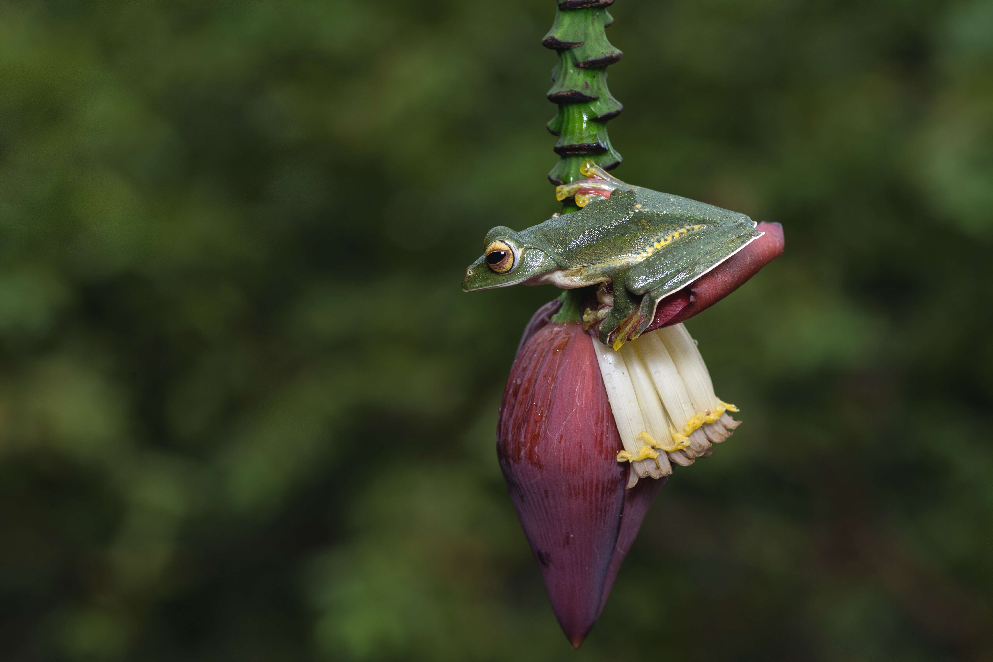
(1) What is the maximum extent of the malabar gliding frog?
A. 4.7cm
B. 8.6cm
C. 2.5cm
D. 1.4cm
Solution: B. 8.6cm
